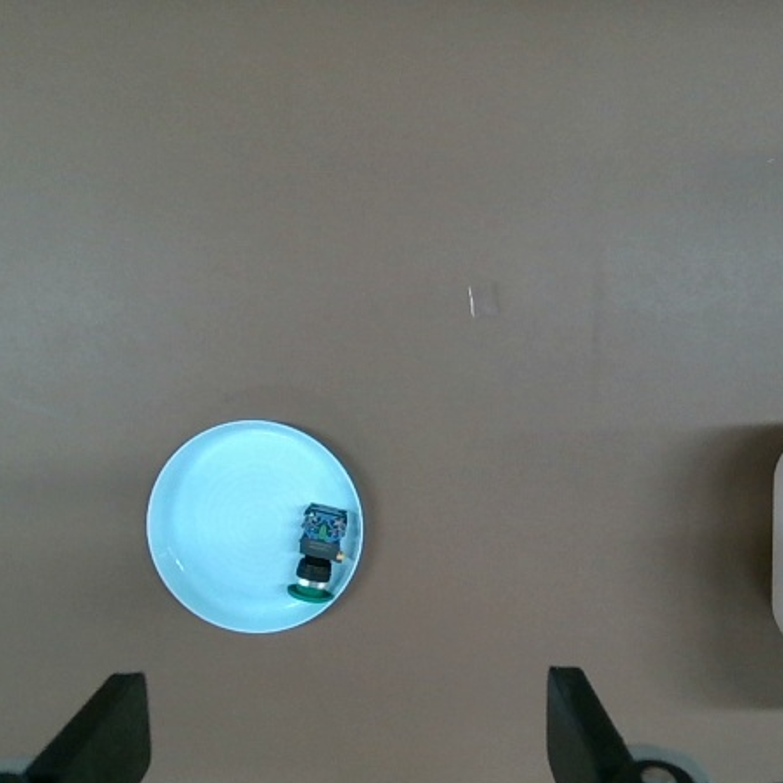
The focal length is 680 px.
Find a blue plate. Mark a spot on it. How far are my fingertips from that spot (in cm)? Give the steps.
Where the fingertips would meet: at (352, 681), depth ≈ 16.4 cm
Blue plate: at (236, 489), depth ≈ 58.7 cm
Forward = object depth − fingertip depth = 58.7 − 16.4 = 42.3 cm
Right of the fingertips ≈ -12.7 cm
Down from the fingertips ≈ -0.7 cm
Total distance = √(forward² + right² + down²) = √(42.3² + (-12.7)² + (-0.7)²) = 44.2 cm
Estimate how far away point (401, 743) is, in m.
0.606
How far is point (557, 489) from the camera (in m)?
0.584
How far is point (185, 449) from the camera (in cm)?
56.8
